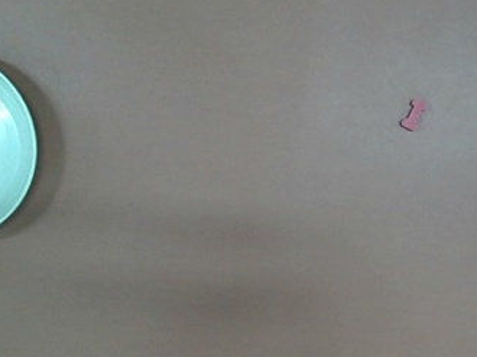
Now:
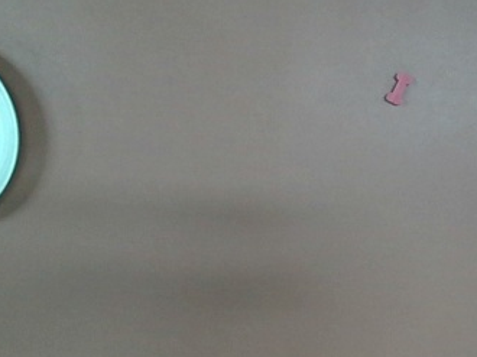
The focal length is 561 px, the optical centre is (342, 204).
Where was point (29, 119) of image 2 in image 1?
[47, 134]
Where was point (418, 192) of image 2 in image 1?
[431, 217]
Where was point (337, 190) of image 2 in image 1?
[350, 212]
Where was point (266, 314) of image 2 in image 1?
[276, 335]
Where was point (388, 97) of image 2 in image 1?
[403, 122]
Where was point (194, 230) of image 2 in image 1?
[207, 249]
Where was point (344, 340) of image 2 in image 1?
out of view
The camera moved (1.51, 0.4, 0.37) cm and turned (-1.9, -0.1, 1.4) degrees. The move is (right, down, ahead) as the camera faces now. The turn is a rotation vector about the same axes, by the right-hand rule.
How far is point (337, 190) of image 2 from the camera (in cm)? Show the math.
Same point in image 1: (350, 212)
Lens distortion: small
Corrected for the turn = (350, 212) rotated by (1.9, 0.1, -1.4) degrees = (351, 193)
Shift in x = 351 - 337 = 14 px
Pixels from centre = 351 - 342 = 9 px
Depth = (focal length * move right - pixels from centre * move ahead) / shift = (561 * 1.51 - 9 * 0.37) / 14 = (847.11 - 3.33) / 14 = 843.78 / 14 = 60.3 cm
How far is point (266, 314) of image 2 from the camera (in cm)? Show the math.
Same point in image 1: (276, 335)
Lens distortion: small
Corrected for the turn = (276, 335) rotated by (1.9, 0.1, -1.4) degrees = (280, 317)
Shift in x = 280 - 266 = 14 px
Pixels from centre = 280 - 342 = -62 px
Depth = (focal length * move right - pixels from centre * move ahead) / shift = (561 * 1.51 - (-62) * 0.37) / 14 = (847.11 - (-22.94)) / 14 = 870.05 / 14 = 62.1 cm
